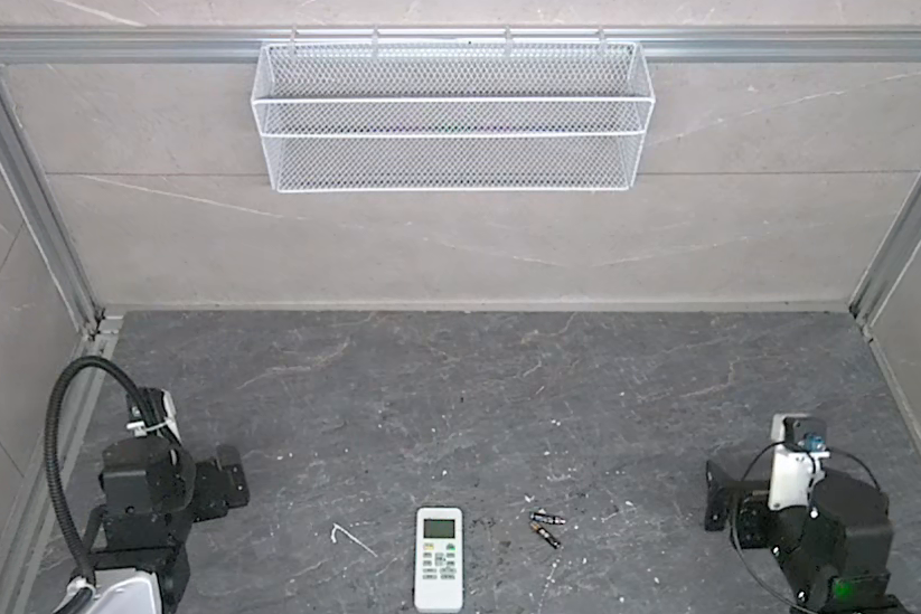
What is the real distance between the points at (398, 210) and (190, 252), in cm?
30.9
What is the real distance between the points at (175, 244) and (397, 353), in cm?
35.5
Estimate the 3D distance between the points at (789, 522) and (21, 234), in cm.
100.3
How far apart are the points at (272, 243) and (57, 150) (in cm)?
29.6
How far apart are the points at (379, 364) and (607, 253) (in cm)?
37.0
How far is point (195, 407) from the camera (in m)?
1.119
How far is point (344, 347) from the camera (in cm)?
119.2
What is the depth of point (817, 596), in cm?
68.7
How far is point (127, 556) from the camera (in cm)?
67.7
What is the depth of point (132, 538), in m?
0.699
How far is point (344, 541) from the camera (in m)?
0.987
